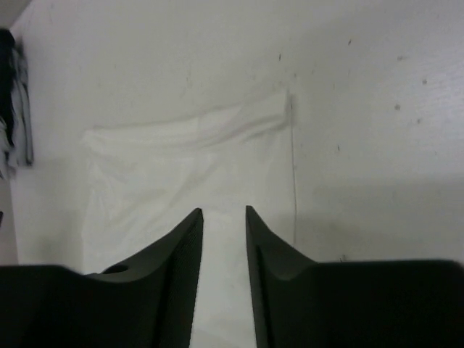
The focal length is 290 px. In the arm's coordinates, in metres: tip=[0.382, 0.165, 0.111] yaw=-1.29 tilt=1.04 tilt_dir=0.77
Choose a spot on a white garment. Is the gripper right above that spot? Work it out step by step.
White garment: at (222, 161)
Going straight down, the gripper lands at: (299, 200)
Gap right in the picture ~ -0.074 m
Gap up in the picture ~ 0.032 m
Picture right, in the arm's axes = (cos(yaw), sin(yaw)) = (cos(-1.29), sin(-1.29)) = (0.277, -0.961)
Picture up, in the arm's axes = (-sin(yaw), cos(yaw)) = (0.961, 0.277)
Move = gap right * picture right + gap up * picture up = -0.074 * (0.277, -0.961) + 0.032 * (0.961, 0.277) = (0.010, 0.080) m
Target = tip + move = (0.382, 0.165) + (0.010, 0.080) = (0.392, 0.245) m
Distance to move = sqrt(0.010**2 + 0.080**2) = 0.081 m
Lined up (within 0.02 m)? 0.081 >= 0.02, so no
